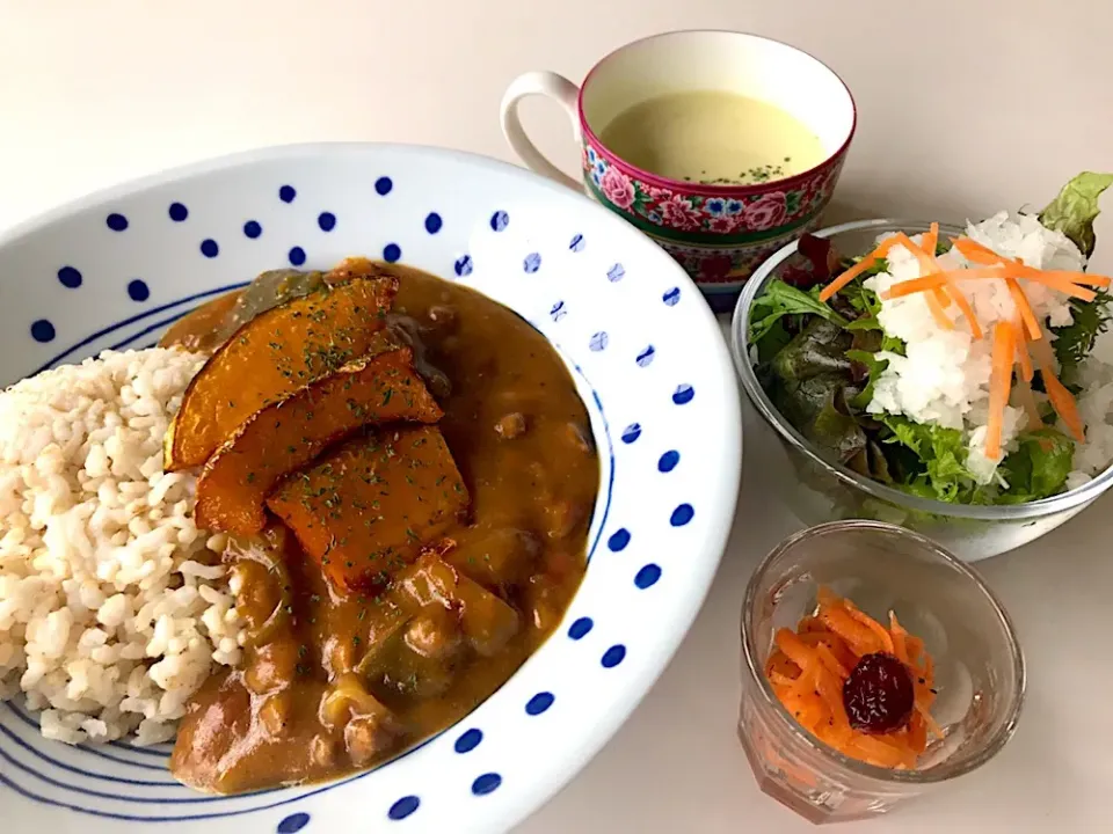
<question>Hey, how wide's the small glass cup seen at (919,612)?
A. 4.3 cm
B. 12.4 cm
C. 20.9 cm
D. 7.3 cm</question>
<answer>D. 7.3 cm</answer>
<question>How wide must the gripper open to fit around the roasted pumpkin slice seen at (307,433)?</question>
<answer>1.7 cm</answer>
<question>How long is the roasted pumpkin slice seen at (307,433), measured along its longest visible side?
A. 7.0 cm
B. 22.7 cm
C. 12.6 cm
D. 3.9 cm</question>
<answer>A. 7.0 cm</answer>
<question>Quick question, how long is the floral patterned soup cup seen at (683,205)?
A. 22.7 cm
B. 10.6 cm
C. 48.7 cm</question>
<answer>B. 10.6 cm</answer>
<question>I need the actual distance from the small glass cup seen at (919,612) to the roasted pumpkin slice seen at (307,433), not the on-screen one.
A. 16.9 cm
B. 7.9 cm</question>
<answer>A. 16.9 cm</answer>
